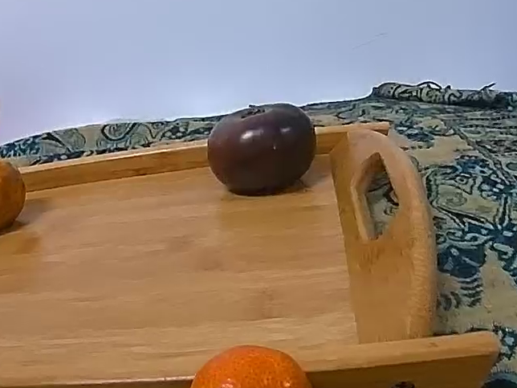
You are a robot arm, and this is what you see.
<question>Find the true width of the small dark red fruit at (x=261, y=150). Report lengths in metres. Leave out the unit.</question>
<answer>0.065</answer>
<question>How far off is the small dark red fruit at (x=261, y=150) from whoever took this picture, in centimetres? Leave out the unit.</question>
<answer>33.7</answer>
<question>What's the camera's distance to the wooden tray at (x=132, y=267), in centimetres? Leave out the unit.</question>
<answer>29.8</answer>
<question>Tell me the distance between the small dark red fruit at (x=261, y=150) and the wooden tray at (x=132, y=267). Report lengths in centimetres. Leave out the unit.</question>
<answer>10.1</answer>
